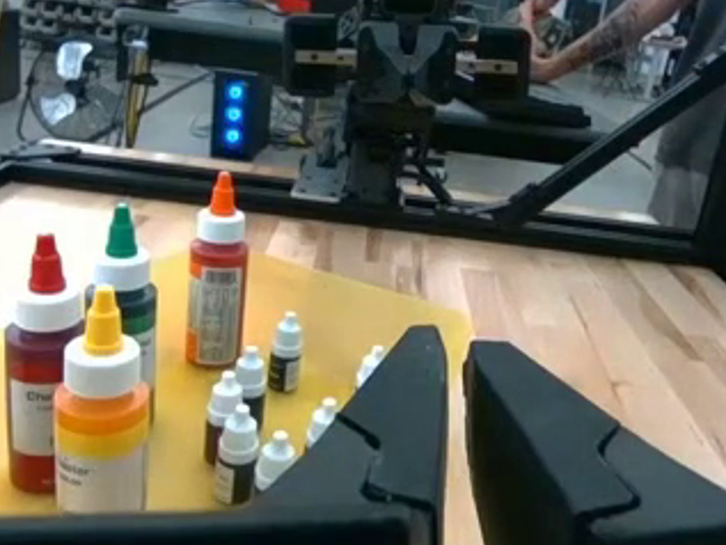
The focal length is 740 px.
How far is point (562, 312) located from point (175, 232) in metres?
0.355

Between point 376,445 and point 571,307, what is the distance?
58.4 centimetres

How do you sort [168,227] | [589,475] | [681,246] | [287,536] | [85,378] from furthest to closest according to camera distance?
[681,246] > [168,227] > [85,378] > [589,475] > [287,536]

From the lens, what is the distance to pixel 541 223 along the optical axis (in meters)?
0.787

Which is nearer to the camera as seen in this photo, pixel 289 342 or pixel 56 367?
pixel 56 367

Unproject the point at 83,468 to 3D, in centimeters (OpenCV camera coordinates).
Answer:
(-11.0, 7.7, 30.1)

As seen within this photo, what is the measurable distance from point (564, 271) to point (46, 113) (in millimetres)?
3111

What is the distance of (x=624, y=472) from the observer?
0.215ft

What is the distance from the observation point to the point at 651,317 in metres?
0.623

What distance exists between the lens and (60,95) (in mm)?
3495

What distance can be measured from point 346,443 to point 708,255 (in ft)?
2.635

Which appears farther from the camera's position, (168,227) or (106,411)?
(168,227)

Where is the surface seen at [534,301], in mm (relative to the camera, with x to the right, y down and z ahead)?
(147, 24, 629)

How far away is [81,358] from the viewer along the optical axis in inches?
11.27

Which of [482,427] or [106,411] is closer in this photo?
[482,427]

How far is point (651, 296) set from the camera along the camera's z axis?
2.168ft

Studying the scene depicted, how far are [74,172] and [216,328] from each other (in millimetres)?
404

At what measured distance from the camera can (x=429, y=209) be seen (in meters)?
0.818

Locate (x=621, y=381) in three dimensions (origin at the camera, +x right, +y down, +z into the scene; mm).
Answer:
(187, 78, 531)

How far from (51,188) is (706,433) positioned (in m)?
0.618

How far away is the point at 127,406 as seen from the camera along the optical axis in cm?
29.2

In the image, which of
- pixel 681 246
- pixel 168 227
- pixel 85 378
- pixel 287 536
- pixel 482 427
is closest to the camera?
pixel 287 536

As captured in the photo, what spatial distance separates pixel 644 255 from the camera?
2.528ft
